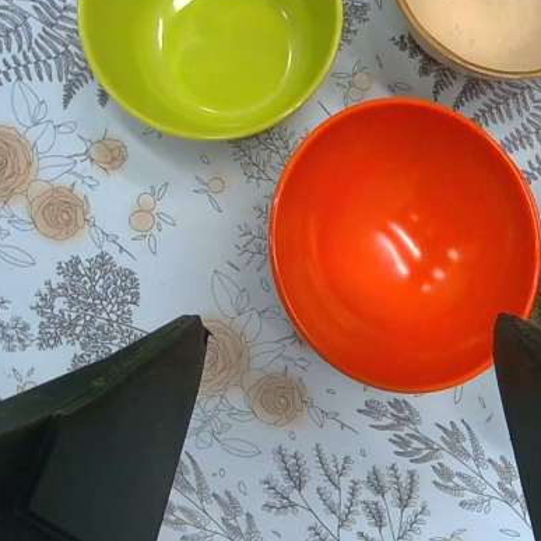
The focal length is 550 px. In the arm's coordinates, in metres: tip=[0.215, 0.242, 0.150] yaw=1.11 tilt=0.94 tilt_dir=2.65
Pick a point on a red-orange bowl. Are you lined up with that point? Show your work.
Red-orange bowl: at (406, 229)
Going straight down, the gripper lands at: (343, 318)
Gap right in the image ≈ 0.029 m
Gap up in the image ≈ 0.038 m
Image right, in the arm's axes = (cos(yaw), sin(yaw)) = (cos(1.11), sin(1.11)) = (0.445, 0.896)
Image up, in the arm's axes = (-sin(yaw), cos(yaw)) = (-0.896, 0.445)
Move = gap right × image right + gap up × image up = 0.029 × (0.445, 0.896) + 0.038 × (-0.896, 0.445) = (-0.021, 0.043) m
New position = tip + move = (0.215, 0.242) + (-0.021, 0.043) = (0.194, 0.285) m
Length of the move = √((-0.021)² + 0.043²) = 0.048 m
Lined up (within 0.02 m)? 0.048 ≥ 0.02, so no
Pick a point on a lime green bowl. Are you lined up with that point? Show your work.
Lime green bowl: at (210, 14)
Going straight down, the gripper lands at: (343, 318)
Gap right in the image ≈ -0.067 m
Gap up in the image ≈ 0.150 m
Image right, in the arm's axes = (cos(yaw), sin(yaw)) = (cos(1.11), sin(1.11)) = (0.445, 0.896)
Image up, in the arm's axes = (-sin(yaw), cos(yaw)) = (-0.896, 0.445)
Move = gap right × image right + gap up × image up = -0.067 × (0.445, 0.896) + 0.150 × (-0.896, 0.445) = (-0.164, 0.007) m
New position = tip + move = (0.215, 0.242) + (-0.164, 0.007) = (0.051, 0.249) m
Length of the move = √((-0.164)² + 0.007²) = 0.164 m
Lined up (within 0.02 m)? 0.164 ≥ 0.02, so no
